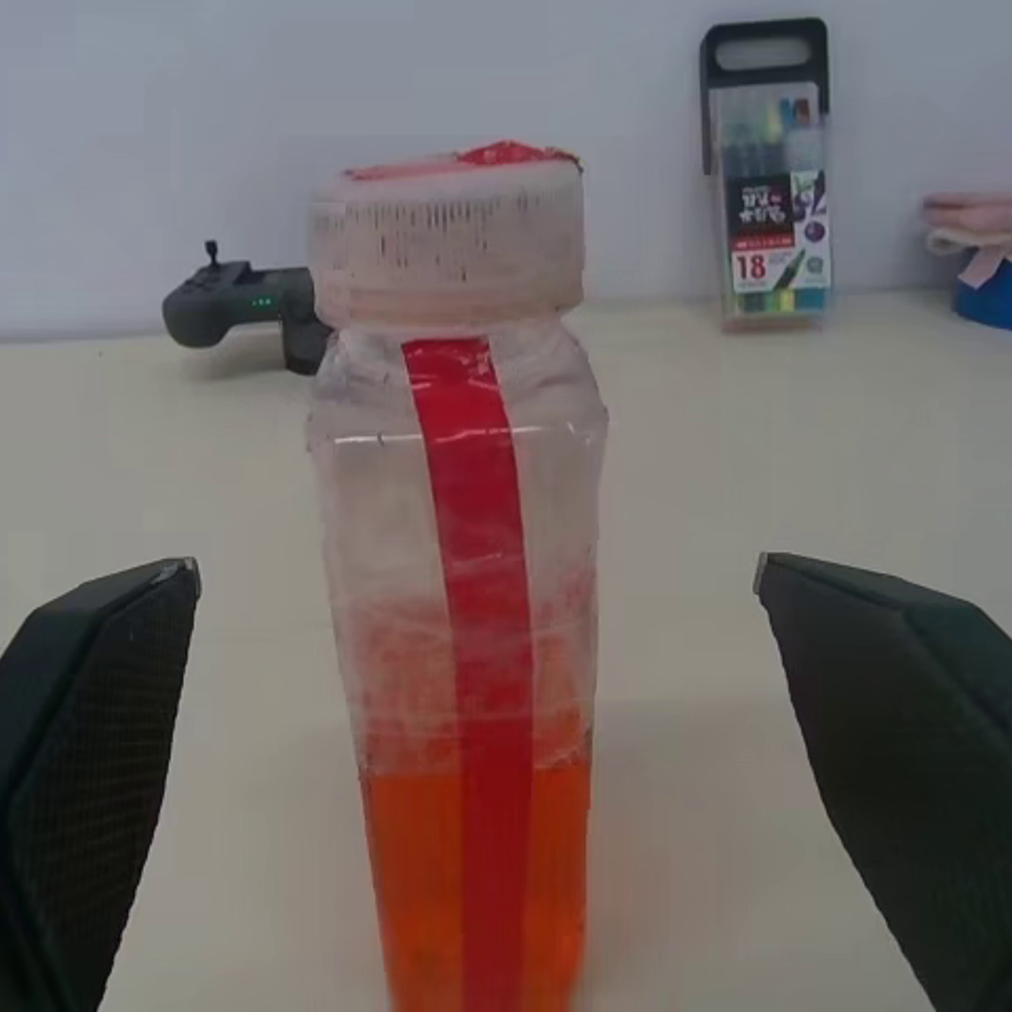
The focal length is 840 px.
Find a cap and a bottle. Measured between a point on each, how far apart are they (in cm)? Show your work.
Cap: pixel (443, 241), depth ≈ 10.2 cm
Bottle: pixel (458, 412), depth ≈ 10.6 cm
Gap in the image plane ≈ 2.1 cm
Depth gap = 10.6 − 10.2 = 0.4 cm
Straight-line distance = √(gap in the image plane² + depth gap²) = √(2.1² + 0.4²) = 2.1 cm
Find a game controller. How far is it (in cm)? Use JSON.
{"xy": [224, 296], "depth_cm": 49.4}
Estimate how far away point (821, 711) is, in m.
0.088
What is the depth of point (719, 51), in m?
0.528
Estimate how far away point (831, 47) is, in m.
0.532
